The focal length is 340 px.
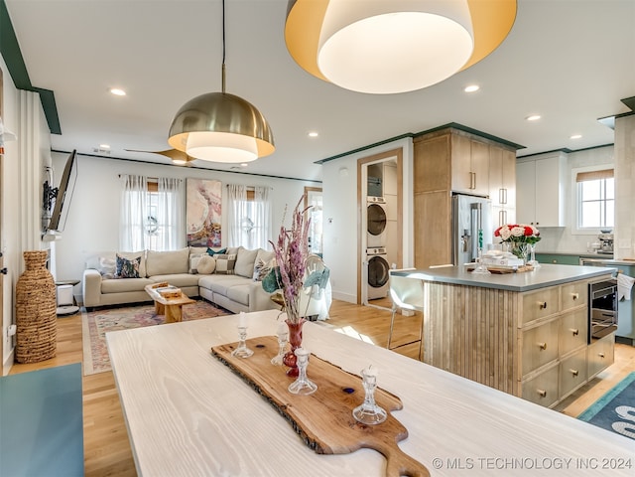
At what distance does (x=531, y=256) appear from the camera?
3.34m

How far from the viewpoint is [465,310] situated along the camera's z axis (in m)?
2.23

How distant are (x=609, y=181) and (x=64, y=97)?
744cm

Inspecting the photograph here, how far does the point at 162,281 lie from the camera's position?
5465 millimetres

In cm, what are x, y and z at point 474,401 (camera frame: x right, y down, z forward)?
(42, 44, 92)

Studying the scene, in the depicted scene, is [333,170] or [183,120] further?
[333,170]

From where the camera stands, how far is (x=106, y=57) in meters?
2.68

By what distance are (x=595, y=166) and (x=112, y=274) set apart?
26.0ft

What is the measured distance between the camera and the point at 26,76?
9.73 feet

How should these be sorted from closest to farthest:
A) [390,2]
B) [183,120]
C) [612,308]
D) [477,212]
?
[390,2] → [183,120] → [612,308] → [477,212]

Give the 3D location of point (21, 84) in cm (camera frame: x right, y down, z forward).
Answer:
(-272, -141, 312)

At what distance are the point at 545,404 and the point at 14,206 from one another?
14.6ft

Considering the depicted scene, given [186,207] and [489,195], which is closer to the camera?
[489,195]

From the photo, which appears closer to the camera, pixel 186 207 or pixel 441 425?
pixel 441 425

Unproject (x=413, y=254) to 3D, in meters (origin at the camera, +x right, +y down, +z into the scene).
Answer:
(1.37, 0.23, 4.88)

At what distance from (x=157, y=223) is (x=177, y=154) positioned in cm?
251

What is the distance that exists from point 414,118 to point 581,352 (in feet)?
9.42

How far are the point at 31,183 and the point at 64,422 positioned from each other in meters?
3.04

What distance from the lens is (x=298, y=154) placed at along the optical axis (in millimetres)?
5875

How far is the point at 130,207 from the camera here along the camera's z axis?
6.21 metres

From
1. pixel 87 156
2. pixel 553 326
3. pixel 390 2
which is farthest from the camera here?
pixel 87 156

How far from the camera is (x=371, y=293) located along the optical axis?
5836 mm

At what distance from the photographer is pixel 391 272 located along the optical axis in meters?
2.82
